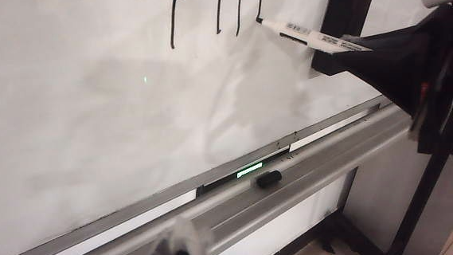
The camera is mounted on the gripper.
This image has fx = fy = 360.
Query: State whether the marker appears left or right of the gripper.
Result: right
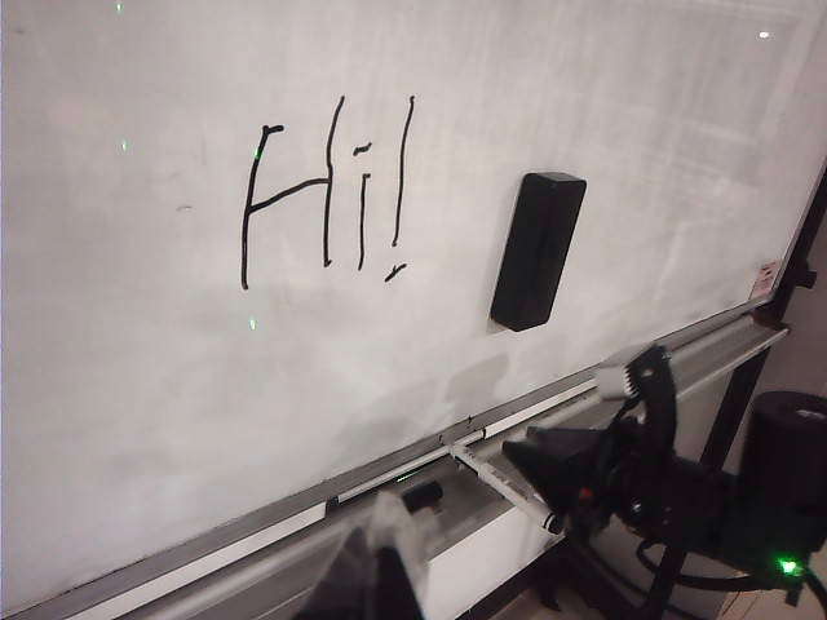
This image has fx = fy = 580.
Query: State whether the black eraser located at 549,196 appears left or right of the gripper.
Result: right
